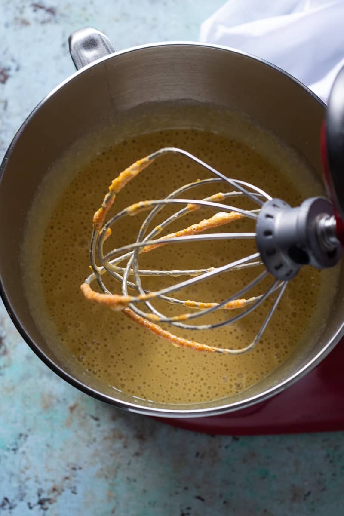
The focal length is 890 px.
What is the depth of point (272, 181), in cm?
64.3
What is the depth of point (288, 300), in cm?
62.1
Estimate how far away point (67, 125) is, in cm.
60.6
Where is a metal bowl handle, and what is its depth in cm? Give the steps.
Location: (88, 46)
Opposite edges: (69, 51), (110, 41)
Apparent span = √((110 − 69)² + (51 − 41)²) = 42 px
Physical span ≈ 2.7 cm
Depth = focal length × physical span ÷ apparent span = 890 × 2.7 ÷ 42 = 57.2 cm
